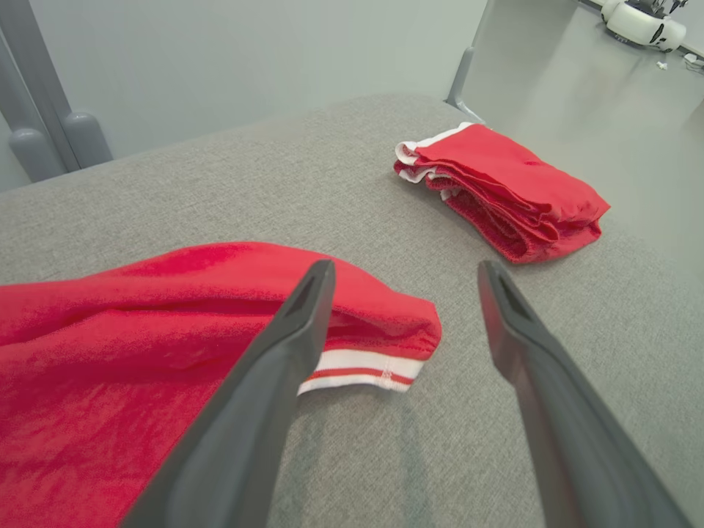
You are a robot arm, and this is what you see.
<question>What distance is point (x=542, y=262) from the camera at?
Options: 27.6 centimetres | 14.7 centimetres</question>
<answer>27.6 centimetres</answer>
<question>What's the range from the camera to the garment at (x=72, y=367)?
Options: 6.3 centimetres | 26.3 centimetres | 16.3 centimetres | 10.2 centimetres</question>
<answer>16.3 centimetres</answer>
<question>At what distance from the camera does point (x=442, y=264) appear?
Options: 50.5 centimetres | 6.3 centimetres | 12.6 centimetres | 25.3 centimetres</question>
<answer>25.3 centimetres</answer>
